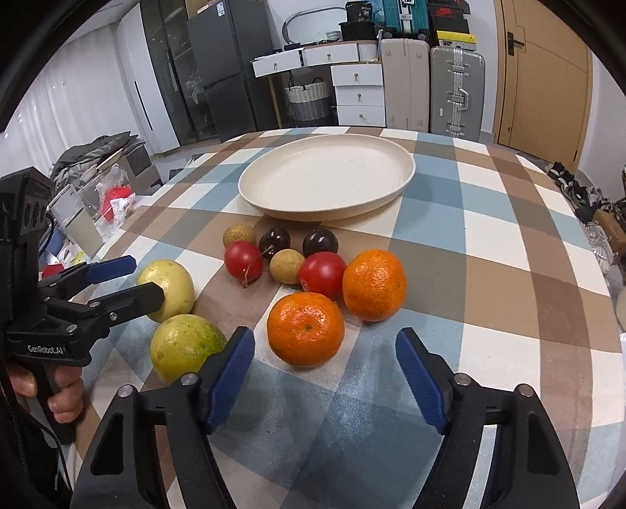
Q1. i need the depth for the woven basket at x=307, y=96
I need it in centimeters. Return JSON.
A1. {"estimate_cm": 168.2}

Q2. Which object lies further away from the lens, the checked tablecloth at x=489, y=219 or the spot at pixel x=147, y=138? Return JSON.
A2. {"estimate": "spot at pixel x=147, y=138"}

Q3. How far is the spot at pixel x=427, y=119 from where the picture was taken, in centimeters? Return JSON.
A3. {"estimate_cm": 155.6}

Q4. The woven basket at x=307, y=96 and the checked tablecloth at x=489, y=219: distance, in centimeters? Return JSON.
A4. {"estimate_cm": 209.2}

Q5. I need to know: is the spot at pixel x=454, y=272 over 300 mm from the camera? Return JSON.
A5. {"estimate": false}

